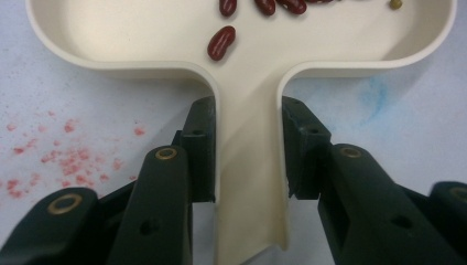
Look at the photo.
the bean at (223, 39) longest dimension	1.5 cm
